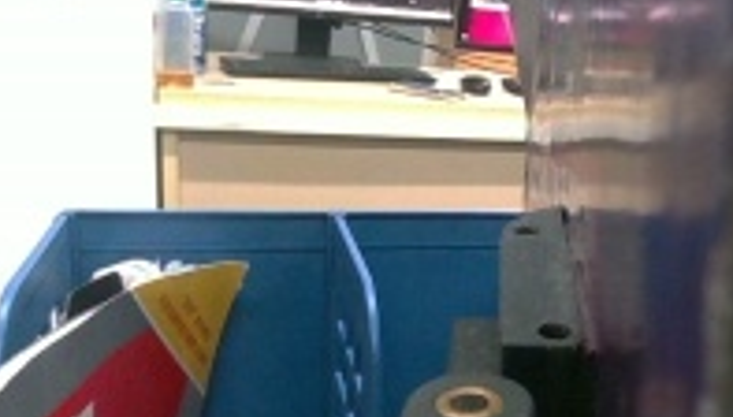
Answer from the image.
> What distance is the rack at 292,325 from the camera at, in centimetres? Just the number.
29
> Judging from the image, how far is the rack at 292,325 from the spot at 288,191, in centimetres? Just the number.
120
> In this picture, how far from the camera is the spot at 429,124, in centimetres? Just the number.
147
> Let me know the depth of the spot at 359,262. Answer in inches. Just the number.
9
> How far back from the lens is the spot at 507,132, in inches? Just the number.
59
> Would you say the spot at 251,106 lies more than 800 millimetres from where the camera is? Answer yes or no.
yes
